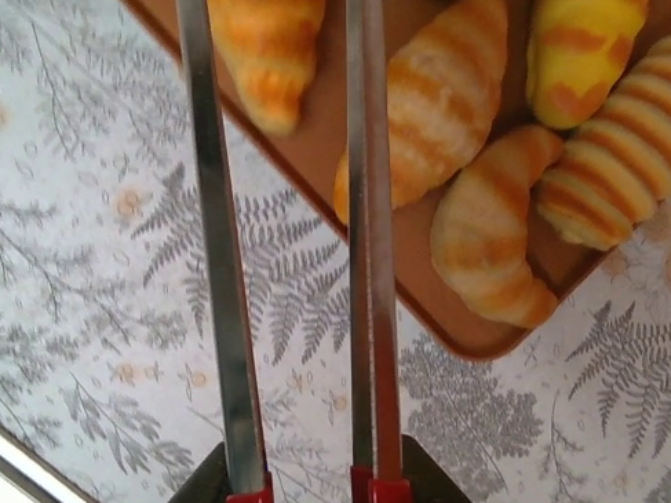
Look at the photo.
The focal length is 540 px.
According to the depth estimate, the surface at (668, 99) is 30.6 cm from the camera.
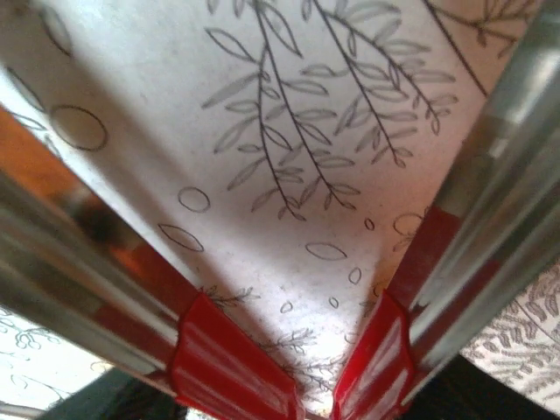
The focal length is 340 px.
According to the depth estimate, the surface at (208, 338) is 8.2 cm from the camera.
